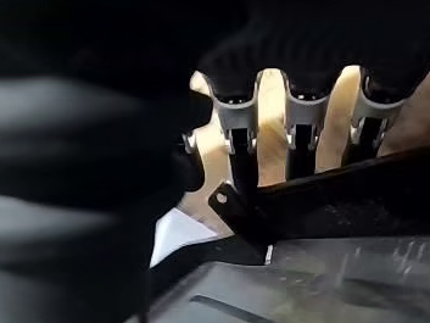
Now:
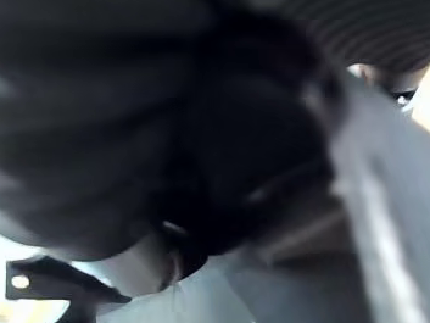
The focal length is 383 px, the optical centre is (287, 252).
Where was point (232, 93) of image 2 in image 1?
moved
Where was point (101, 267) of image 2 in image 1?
moved
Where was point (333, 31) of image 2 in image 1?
on the gripper
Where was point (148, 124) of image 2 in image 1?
on the gripper
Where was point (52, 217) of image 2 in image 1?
on the gripper
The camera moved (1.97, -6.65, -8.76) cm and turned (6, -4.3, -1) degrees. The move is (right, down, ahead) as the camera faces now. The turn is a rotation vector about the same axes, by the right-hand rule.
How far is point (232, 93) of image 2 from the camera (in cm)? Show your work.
Match in image 1: it moved, so can't triangulate
Depth by eye ~ 7.3 cm
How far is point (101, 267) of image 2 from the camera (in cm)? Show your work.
Match in image 1: it moved, so can't triangulate
Depth by eye ~ 9.3 cm
